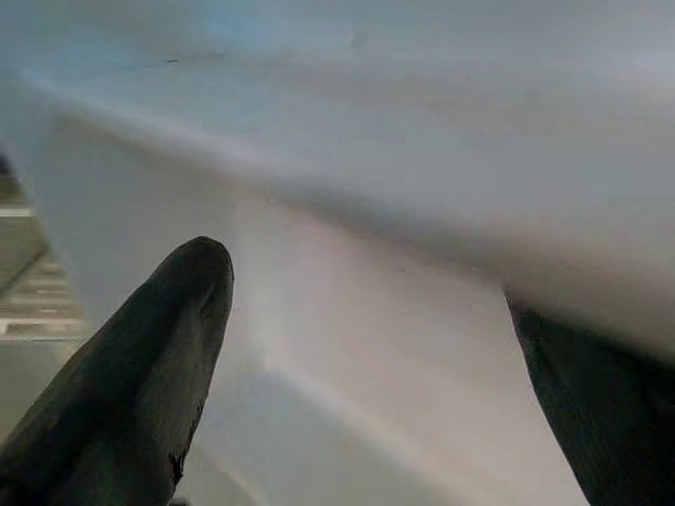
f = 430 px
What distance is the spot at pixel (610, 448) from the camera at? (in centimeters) about 6.5 cm
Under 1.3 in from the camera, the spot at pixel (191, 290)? no
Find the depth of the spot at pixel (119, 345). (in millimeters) about 62 mm
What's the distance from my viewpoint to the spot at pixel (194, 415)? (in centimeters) about 7.7 cm
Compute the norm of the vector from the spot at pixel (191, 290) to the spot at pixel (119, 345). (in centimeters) about 1.7 cm
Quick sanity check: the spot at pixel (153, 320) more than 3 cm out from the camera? yes
